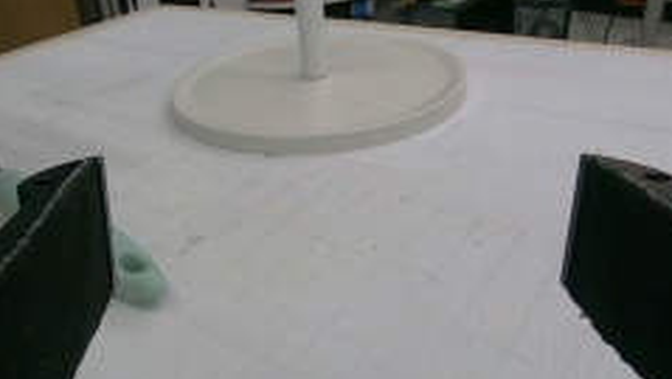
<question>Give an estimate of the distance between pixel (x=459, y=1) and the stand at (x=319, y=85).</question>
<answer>Around 1.53 meters.</answer>
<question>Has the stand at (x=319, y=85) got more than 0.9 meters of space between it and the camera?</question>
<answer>No.</answer>
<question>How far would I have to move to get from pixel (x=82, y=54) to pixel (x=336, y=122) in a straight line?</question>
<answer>Estimated: 0.33 meters.</answer>
